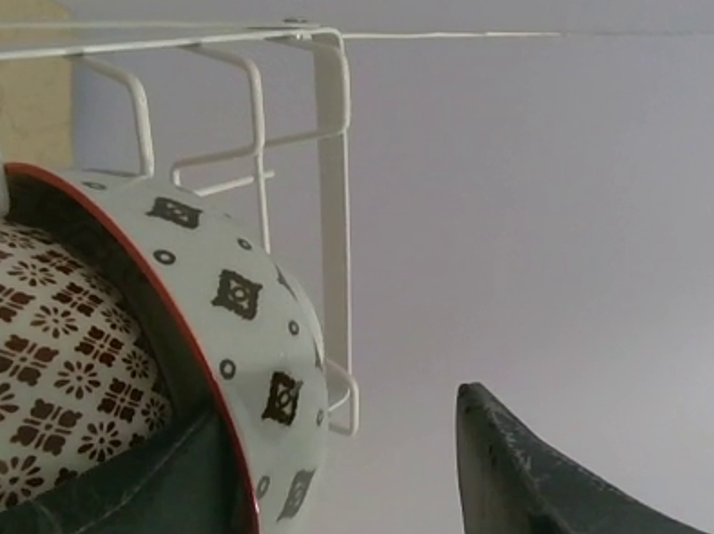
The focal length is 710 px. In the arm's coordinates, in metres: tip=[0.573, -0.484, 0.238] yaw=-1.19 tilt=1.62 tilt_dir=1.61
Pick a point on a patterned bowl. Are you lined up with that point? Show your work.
Patterned bowl: pixel (6, 371)
Spot straight below the gripper: (320, 399)
Offset right in the image ≈ 0.003 m
Offset up in the image ≈ -0.041 m (as if seen from straight overhead; perspective puts the point's pixel above the landing spot)
Image right, in the arm's axes = (cos(yaw), sin(yaw)) = (cos(-1.19), sin(-1.19)) = (0.372, -0.928)
Image up, in the arm's axes = (-sin(yaw), cos(yaw)) = (0.928, 0.372)
Move = offset right × image right + offset up × image up = 0.003 × (0.372, -0.928) + (-0.041) × (0.928, 0.372) = (-0.037, -0.018) m
Goal = tip + move = (0.573, -0.484) + (-0.037, -0.018) = (0.536, -0.502) m
Length of the move = √((-0.037)² + (-0.018)²) = 0.041 m
Lined up (within 0.02 m)? 0.041 ≥ 0.02, so no
